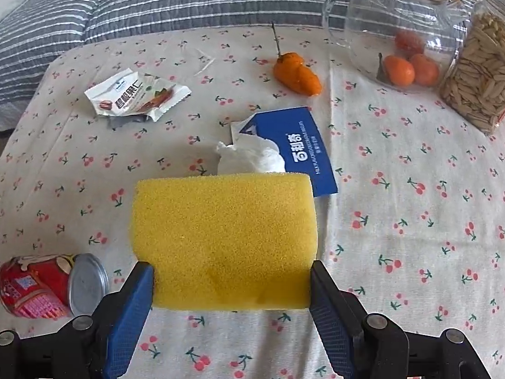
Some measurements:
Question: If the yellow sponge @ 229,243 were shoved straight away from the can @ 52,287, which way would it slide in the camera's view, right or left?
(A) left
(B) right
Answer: (B)

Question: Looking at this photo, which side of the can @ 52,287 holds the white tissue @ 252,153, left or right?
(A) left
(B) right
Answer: (B)

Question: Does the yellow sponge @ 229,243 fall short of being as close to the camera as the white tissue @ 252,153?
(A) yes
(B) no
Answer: (B)

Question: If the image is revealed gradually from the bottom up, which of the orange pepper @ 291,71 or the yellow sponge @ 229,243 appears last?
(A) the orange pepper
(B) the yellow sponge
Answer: (A)

